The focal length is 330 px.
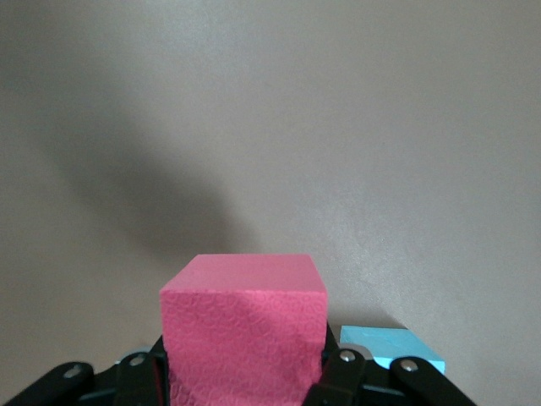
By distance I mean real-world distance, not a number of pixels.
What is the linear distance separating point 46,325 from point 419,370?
301 millimetres

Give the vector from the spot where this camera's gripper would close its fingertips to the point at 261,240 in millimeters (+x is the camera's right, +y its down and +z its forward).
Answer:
(1, -29, 118)

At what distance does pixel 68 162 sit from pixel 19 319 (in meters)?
0.140

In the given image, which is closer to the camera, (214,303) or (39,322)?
(214,303)

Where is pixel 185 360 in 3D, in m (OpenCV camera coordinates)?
(-0.031, 0.055, 0.115)

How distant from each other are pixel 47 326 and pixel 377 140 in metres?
0.325

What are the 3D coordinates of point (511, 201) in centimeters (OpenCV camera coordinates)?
(21.4, -0.2, 28.9)

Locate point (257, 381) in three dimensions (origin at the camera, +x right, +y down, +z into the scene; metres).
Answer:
(-0.005, 0.063, 0.115)

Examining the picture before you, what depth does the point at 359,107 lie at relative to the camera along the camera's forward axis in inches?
11.15

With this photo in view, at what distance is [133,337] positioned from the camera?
0.915 feet

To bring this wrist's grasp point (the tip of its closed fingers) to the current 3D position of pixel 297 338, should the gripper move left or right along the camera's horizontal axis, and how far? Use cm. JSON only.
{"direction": "right", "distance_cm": 1.9}

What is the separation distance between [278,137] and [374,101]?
89 mm

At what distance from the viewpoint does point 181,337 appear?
0.375 ft

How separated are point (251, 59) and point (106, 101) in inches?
5.04

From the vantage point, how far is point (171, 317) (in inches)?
4.48

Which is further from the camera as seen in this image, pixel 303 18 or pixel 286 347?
pixel 303 18

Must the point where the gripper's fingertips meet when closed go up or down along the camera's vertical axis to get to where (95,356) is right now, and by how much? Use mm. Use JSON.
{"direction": "down", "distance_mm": 71}

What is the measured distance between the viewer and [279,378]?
11.5 centimetres

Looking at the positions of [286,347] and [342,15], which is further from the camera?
[342,15]

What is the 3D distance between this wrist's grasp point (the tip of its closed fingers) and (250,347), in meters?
0.051

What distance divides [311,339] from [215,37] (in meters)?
0.258

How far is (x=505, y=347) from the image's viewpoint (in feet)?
0.956

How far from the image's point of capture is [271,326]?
4.44 inches

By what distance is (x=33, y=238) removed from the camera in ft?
0.901

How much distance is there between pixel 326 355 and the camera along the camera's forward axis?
0.117 meters
